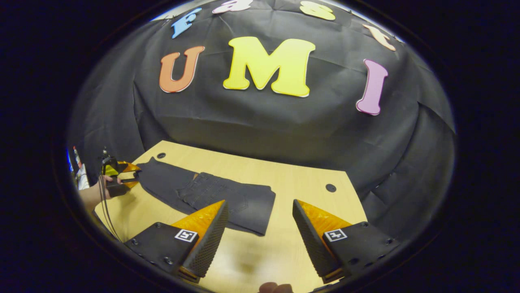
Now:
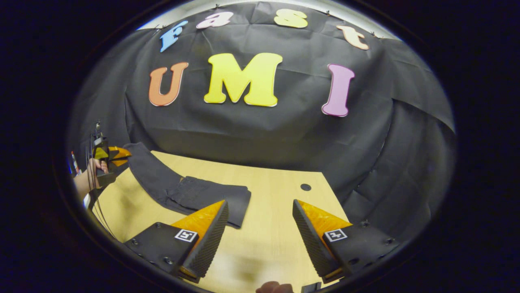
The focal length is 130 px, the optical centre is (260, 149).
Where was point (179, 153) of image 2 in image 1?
[192, 144]
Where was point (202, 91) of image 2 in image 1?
[221, 76]
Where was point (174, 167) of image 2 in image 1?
[186, 161]
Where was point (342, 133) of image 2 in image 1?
[370, 132]
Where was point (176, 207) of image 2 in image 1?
[189, 210]
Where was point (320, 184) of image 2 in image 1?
[345, 185]
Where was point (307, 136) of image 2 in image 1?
[337, 133]
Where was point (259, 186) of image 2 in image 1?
[282, 185]
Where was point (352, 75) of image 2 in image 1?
[386, 73]
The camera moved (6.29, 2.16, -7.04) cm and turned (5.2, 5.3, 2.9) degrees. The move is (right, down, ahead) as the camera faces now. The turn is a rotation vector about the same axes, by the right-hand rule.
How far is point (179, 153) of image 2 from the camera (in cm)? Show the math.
In image 1: (192, 144)
Lens distortion: too large to triangulate
Estimated depth: about 73.8 cm
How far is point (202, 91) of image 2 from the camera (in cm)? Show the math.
In image 1: (221, 76)
Lens distortion: too large to triangulate
Estimated depth: about 56.2 cm
